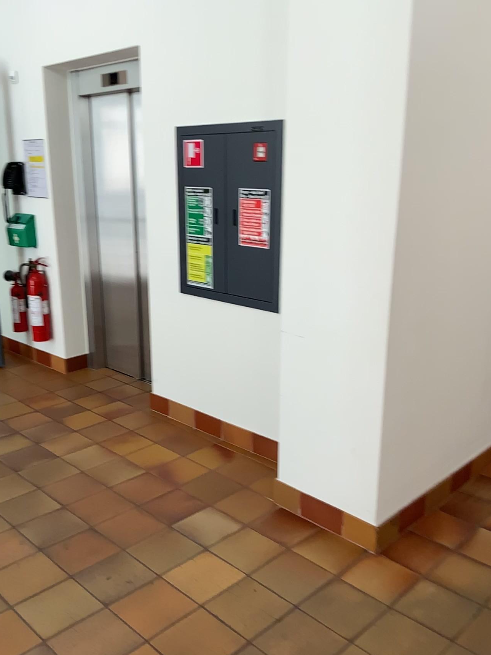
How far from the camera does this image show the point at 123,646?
2080mm

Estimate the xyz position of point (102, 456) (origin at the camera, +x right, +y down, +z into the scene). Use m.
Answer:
(-0.82, 0.74, 3.48)

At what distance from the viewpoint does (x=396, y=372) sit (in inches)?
96.7

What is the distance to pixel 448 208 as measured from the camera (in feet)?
8.21

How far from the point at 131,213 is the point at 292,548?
282 cm

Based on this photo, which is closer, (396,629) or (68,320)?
(396,629)

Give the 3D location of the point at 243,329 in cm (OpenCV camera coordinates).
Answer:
(-1, 1, 347)

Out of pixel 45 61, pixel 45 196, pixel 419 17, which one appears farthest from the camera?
pixel 45 196

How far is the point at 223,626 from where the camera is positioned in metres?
2.19

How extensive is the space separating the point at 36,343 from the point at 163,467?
2.09 metres

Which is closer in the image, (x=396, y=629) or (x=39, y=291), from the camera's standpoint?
(x=396, y=629)

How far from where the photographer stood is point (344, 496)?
8.88 ft

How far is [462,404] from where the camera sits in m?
2.97

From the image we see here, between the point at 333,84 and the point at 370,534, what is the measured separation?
1851 millimetres

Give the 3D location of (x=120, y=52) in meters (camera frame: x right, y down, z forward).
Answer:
(-0.78, -1.71, 3.83)

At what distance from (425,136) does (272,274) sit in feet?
3.80

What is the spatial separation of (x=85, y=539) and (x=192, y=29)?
267 centimetres

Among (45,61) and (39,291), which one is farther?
(39,291)

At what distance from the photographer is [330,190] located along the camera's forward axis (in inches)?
97.9

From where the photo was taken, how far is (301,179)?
2.62 m

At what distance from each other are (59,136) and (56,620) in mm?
3518

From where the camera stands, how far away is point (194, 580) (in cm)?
243

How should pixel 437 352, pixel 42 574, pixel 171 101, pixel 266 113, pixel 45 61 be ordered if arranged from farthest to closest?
pixel 45 61 > pixel 171 101 > pixel 266 113 > pixel 437 352 > pixel 42 574
